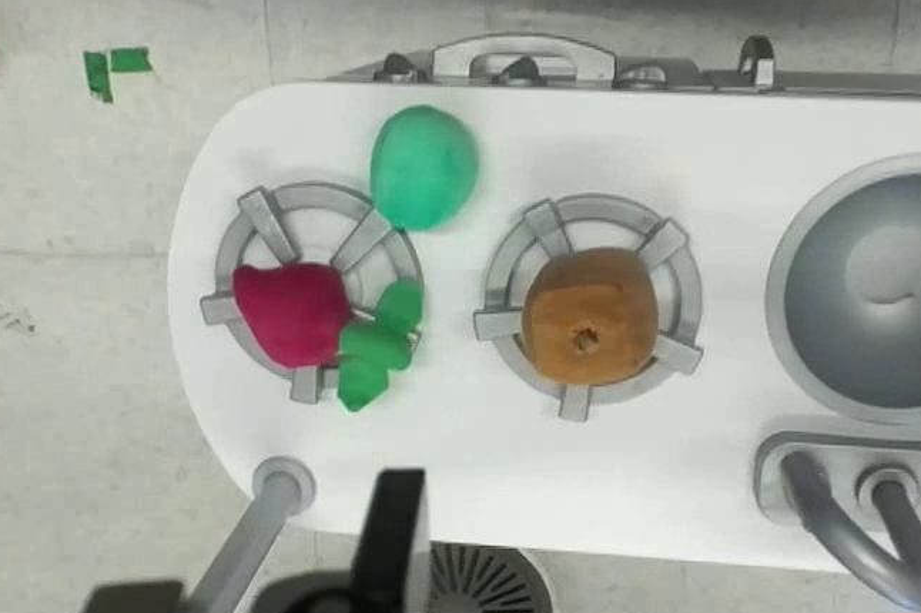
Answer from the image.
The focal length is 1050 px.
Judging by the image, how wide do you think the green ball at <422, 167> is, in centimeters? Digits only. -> 6.2
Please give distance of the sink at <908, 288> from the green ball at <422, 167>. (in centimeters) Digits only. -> 29.7
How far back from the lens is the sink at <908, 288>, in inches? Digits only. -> 24.7
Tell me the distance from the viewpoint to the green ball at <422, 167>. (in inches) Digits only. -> 22.3
